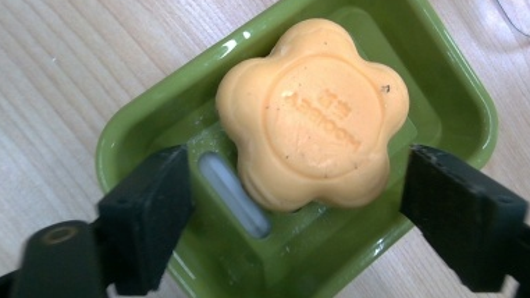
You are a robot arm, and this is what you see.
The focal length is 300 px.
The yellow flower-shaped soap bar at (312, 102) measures 5 centimetres across.
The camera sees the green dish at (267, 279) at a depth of 12 centimetres.
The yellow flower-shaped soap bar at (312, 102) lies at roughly 8 centimetres from the camera.
